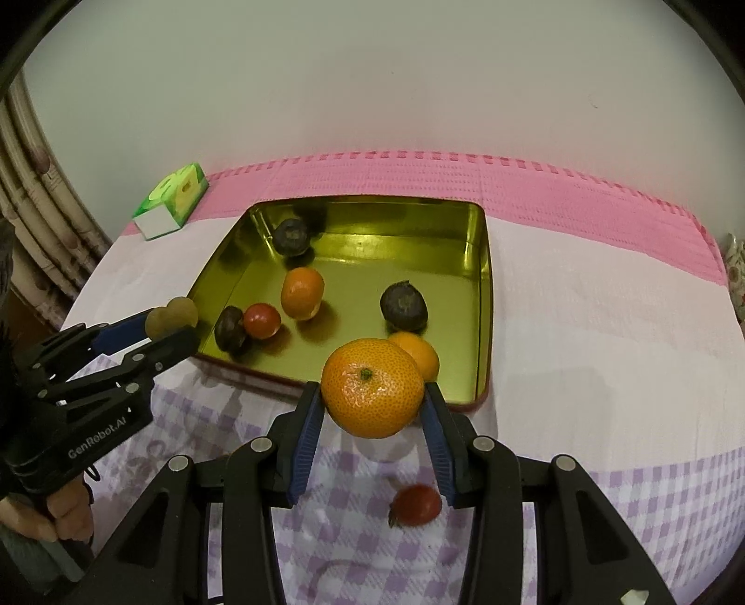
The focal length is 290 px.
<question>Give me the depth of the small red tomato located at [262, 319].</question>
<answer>approximately 21.6 cm</answer>
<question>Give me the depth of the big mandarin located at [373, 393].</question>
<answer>approximately 10.0 cm</answer>
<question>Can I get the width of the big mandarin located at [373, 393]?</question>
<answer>approximately 3.9 cm</answer>
